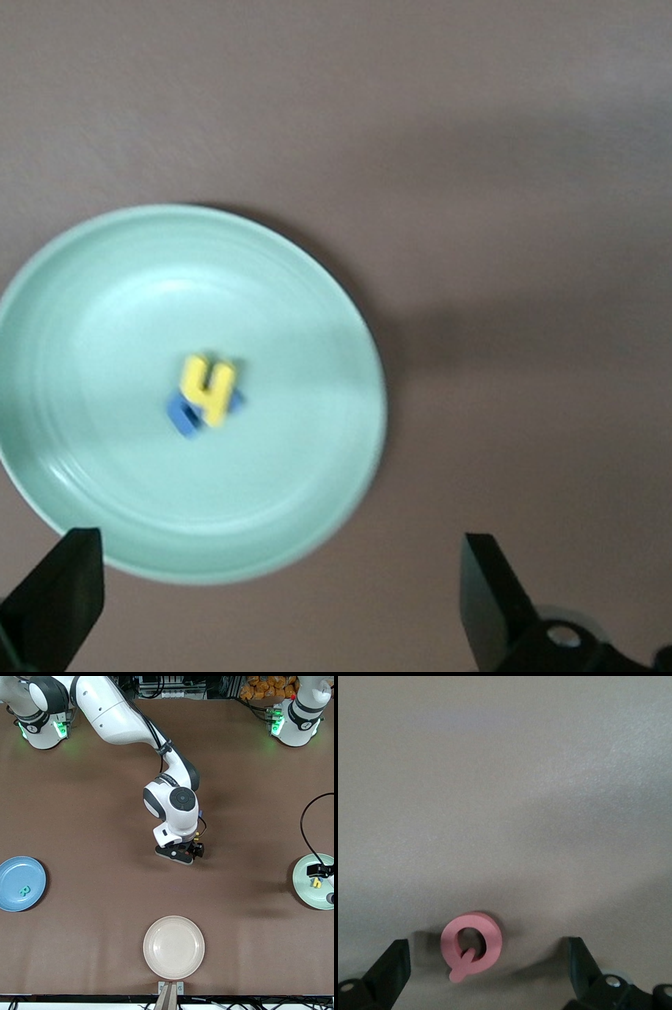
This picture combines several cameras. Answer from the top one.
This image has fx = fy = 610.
Estimate how far from the lens the whole plate seen at (67, 420) is.
Answer:
Around 32.0cm.
Going by depth from the camera, is point (235, 477) the nearer one relative to point (628, 80)? Write 1 for yes and 0 for no.
Answer:
0
please estimate depth for point (110, 313)
Answer:
Looks like 30.7cm.
Could you work out the distance between point (532, 8) and the whole plate seen at (67, 420)?
Answer:
About 30.6cm.
What's the distance to point (532, 8) from the camera position?
Answer:
I'd estimate 27.6cm.
I'd like the distance from the camera to point (624, 151).
Answer:
29.2cm, roughly.
please estimate depth for point (325, 447)
Answer:
32.0cm, roughly.
In three-dimensional space, how far apart are point (628, 80) and point (235, 477)?
Answer:
Looks like 27.8cm.
